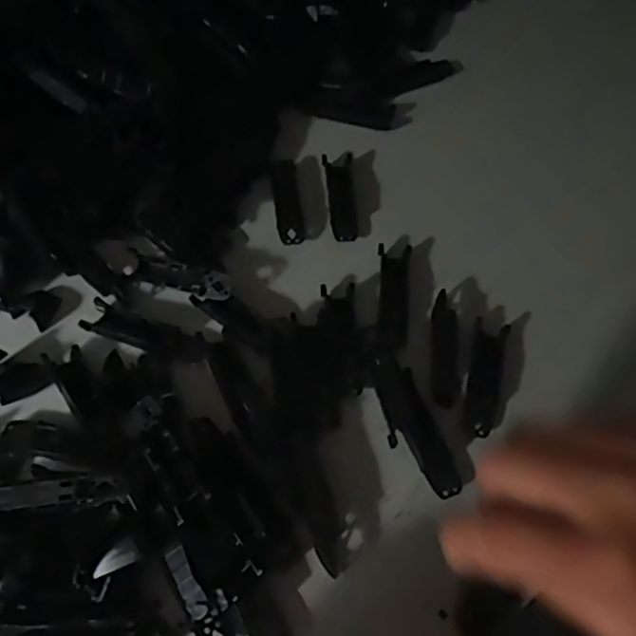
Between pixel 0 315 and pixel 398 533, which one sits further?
pixel 0 315

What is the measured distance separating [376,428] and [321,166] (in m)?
0.176

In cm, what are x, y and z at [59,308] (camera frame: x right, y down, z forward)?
(-14.0, -0.5, 34.0)

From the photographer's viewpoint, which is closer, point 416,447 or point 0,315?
point 416,447

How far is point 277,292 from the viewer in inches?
13.90

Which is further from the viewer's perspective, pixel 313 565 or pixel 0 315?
pixel 0 315

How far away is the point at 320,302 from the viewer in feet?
1.133

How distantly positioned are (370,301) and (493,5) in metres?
0.323

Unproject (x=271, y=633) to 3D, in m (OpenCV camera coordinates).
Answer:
(-0.019, 0.132, 0.262)

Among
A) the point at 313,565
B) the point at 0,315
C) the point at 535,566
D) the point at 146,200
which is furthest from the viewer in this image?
the point at 146,200

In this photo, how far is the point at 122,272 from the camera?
354 mm

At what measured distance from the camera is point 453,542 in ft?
0.707

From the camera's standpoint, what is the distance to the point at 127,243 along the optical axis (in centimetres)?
36.0

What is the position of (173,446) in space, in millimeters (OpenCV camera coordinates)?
(-61, 55, 266)

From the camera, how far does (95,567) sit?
0.249 meters

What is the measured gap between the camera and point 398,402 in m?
0.307

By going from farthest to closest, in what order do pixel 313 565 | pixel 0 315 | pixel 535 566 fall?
pixel 0 315 > pixel 313 565 > pixel 535 566

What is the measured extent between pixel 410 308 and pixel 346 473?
9.9 centimetres

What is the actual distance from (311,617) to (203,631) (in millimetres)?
46

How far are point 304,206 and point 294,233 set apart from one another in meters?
0.022

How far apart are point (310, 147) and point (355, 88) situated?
2.24 inches

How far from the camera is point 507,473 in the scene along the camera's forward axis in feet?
0.729

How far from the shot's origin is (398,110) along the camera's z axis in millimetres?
429
